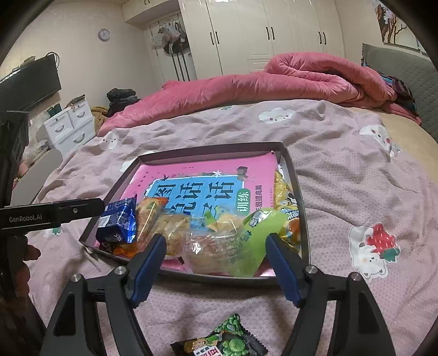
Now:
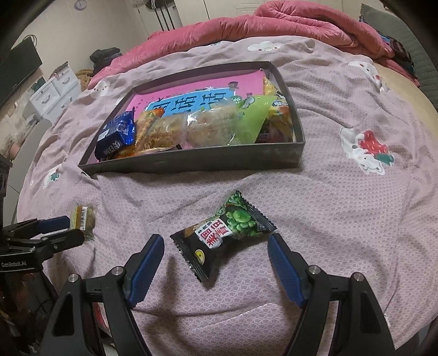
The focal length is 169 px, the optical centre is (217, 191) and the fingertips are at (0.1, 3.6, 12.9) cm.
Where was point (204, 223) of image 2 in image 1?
[202, 346]
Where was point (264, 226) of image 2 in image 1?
[256, 353]
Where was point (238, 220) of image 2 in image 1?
[233, 349]
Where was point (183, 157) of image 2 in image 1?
[185, 276]
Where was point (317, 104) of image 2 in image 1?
[328, 200]
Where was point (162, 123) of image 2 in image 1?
[164, 227]
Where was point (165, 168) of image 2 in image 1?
[166, 276]
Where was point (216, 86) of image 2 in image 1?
[224, 172]
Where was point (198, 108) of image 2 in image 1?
[203, 202]
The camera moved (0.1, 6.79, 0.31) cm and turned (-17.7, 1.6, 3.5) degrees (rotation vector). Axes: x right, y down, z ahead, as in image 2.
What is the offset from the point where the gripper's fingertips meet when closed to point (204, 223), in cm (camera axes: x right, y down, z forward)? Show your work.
Match in image 1: (202, 346)
Lens distortion: too large to triangulate
Estimated depth ~ 12.4 cm
Right of the camera = (x - centre x) * depth / focal length = (204 - 217) * 12.4 / 169 = -1.0 cm
Down from the camera = (y - centre y) * depth / focal length = (223 - 191) * 12.4 / 169 = 2.3 cm
Offset = (right, down, depth) - fingertips = (-1.0, 2.3, 12.4) - (0.1, 3.6, 12.9) = (-1.1, -1.3, -0.5) cm
Between the fingers? maybe
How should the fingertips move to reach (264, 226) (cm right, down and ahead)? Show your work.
Match in image 1: (256, 353)
Lens distortion: too large to triangulate
Estimated depth ~ 11.8 cm
Right of the camera ~ 3.5 cm
Down from the camera ~ 2.6 cm
Offset = (right, down, depth) - fingertips = (3.5, 2.6, 11.8) - (0.1, 3.6, 12.9) = (3.4, -1.0, -1.1) cm
Between the fingers? maybe
